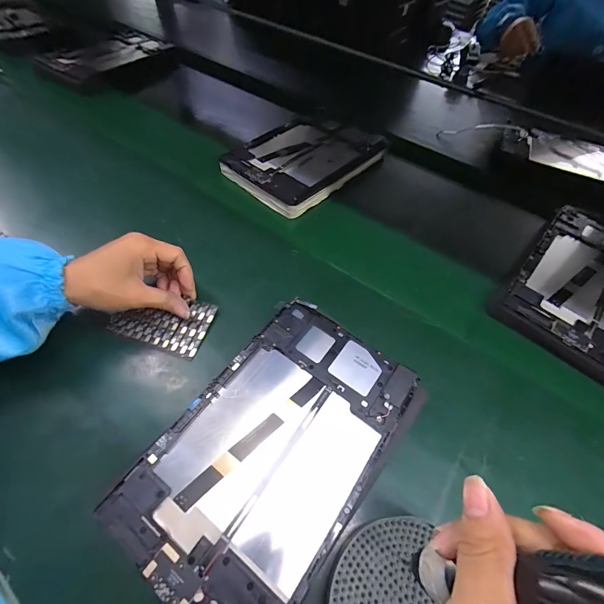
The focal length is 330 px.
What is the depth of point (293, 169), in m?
0.506
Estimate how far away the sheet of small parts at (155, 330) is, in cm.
34.4
